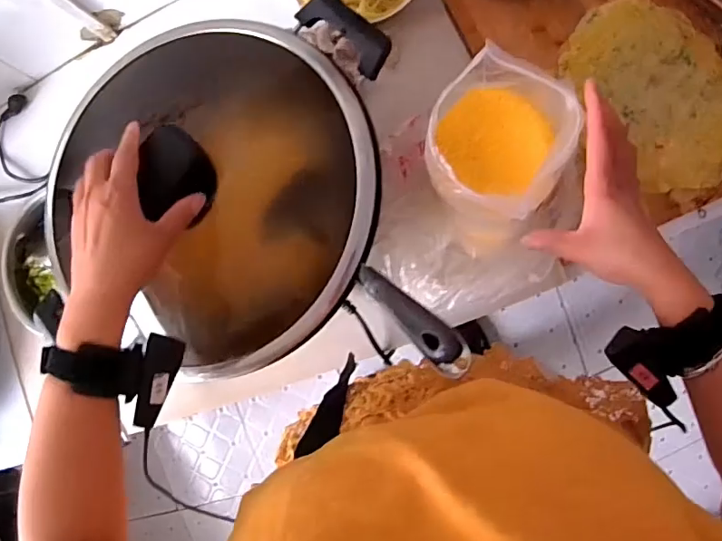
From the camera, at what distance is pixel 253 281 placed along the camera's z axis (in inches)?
21.87

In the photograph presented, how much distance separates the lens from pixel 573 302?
132.7 cm

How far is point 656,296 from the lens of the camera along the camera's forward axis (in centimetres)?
36.9

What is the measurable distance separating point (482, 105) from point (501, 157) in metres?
0.05

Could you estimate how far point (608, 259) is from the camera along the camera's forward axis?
38.9 cm

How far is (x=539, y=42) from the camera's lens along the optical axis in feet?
2.15

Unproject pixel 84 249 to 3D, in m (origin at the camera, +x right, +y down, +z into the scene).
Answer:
(-0.200, -0.015, 0.368)

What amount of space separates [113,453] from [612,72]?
2.195 feet

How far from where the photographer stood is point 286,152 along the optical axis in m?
0.59

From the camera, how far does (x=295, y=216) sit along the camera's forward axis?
1.867ft

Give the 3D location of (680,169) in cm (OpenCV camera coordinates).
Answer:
(40.1, -12.4, 60.6)

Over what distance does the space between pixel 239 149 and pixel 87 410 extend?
0.35 m

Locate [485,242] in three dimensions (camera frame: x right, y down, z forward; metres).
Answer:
(0.139, -0.031, 0.609)

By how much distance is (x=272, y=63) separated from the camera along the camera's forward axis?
2.183ft

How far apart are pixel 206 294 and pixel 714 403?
46.6cm

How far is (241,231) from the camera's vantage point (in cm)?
54.5
